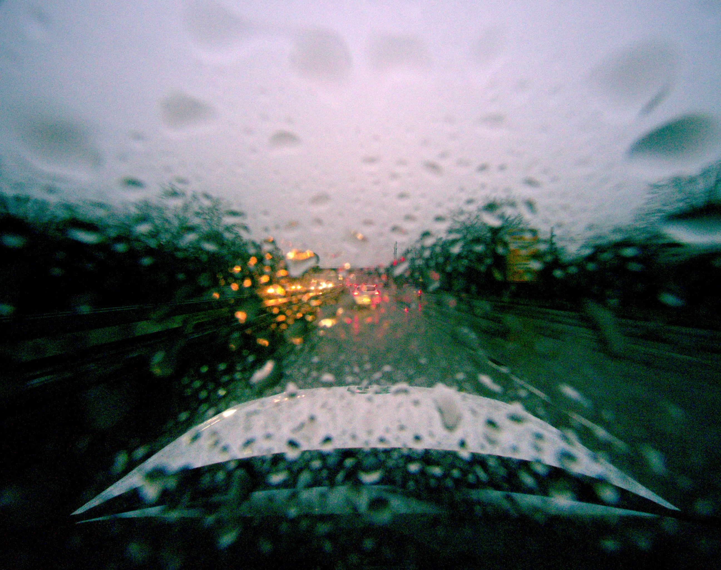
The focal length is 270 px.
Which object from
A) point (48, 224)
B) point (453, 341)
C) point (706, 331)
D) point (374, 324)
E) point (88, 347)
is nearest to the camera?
point (88, 347)

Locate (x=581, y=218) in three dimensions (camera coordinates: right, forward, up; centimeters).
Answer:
(1567, 1959, 463)

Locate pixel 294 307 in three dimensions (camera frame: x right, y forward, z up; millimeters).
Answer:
(-2905, 11072, -971)

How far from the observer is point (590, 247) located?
19596mm

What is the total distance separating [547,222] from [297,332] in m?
21.3

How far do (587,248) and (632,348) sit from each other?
17.5m

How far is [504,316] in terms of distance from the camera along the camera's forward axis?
2162cm

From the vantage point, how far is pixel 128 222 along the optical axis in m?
25.4

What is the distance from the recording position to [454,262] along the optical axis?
4162cm

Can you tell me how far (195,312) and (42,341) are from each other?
2.14m

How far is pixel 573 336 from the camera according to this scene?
19901mm

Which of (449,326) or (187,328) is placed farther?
(449,326)

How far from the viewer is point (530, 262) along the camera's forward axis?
21.4m

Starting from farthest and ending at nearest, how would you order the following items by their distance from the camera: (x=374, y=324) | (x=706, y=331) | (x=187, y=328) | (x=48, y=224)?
(x=48, y=224)
(x=374, y=324)
(x=706, y=331)
(x=187, y=328)

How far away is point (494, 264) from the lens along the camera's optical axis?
2211 centimetres

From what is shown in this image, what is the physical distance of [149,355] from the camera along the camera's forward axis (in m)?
3.30

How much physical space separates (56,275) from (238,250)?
26526mm

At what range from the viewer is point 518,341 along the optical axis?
2119cm

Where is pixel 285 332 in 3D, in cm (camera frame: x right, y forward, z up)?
(-238, 804, -144)

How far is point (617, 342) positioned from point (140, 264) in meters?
31.3

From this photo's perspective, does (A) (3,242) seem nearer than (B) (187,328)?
No

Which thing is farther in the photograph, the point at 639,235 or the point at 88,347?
the point at 639,235

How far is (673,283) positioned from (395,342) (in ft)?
56.6
